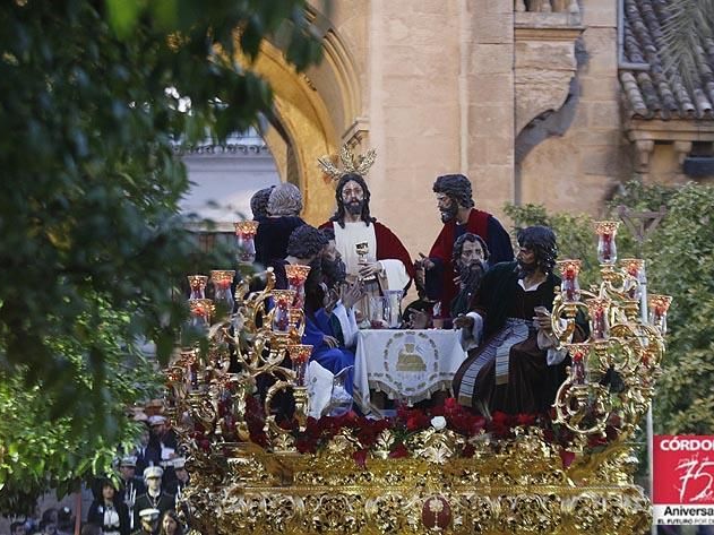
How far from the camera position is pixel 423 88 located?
2195 cm

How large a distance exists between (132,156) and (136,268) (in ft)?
1.40

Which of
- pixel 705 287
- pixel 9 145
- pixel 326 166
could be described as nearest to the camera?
pixel 9 145

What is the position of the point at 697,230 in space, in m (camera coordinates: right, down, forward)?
(3.58, -0.39, 19.94)

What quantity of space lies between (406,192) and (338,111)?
7.33ft

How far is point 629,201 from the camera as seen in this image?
22080 mm

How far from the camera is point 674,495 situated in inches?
669

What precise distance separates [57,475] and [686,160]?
9.33 meters

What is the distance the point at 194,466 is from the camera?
1134 centimetres

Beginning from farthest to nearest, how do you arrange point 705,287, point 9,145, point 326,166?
point 705,287 > point 326,166 > point 9,145

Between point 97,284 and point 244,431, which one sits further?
point 244,431

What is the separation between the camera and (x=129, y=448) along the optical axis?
1645 centimetres

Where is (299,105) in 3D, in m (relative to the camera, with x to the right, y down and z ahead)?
(-0.79, -2.21, 25.89)

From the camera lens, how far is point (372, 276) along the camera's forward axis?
12508mm

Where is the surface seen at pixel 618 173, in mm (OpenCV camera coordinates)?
(3139, -1128, 22799)

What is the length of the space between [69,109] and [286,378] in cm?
502

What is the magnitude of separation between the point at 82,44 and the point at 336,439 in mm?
5088

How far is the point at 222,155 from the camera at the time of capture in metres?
47.3

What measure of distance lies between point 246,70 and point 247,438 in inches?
200

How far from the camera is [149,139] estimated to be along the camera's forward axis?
20.1ft

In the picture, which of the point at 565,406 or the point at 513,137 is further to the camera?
the point at 513,137

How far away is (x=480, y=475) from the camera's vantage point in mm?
10696

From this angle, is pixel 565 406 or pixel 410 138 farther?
pixel 410 138
